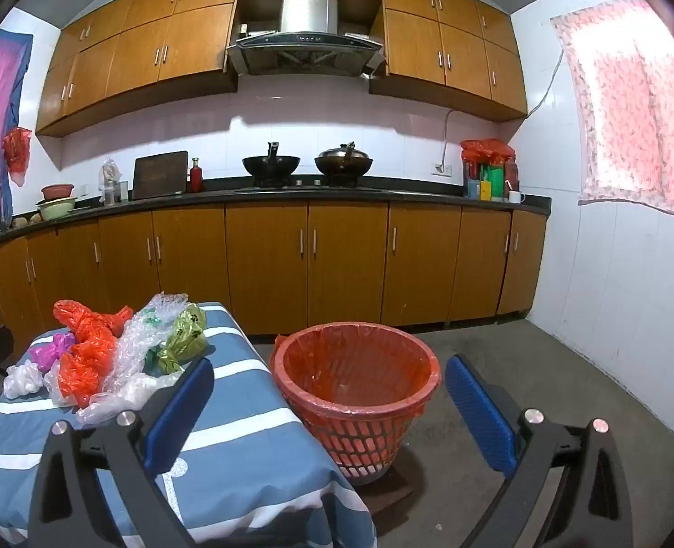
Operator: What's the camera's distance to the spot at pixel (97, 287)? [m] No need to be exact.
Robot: 1.14
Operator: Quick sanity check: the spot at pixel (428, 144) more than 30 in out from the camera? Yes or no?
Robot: Yes.
